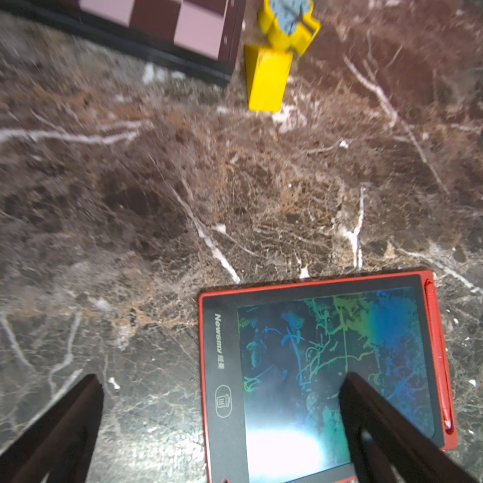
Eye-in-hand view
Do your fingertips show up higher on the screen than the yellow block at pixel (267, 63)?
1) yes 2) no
2
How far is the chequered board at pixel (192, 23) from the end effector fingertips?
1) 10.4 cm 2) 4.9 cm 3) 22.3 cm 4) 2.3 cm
3
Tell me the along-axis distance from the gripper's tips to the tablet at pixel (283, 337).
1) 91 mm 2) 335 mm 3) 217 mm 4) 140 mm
1
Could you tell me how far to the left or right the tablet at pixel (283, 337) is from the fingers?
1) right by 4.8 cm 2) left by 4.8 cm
1
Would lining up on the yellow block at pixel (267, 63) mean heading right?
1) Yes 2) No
1
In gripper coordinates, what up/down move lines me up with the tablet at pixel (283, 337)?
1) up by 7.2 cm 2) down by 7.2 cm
2
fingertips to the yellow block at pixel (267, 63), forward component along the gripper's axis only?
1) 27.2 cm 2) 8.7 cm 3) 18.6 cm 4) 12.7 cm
3
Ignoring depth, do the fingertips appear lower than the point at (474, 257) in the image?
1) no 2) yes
2
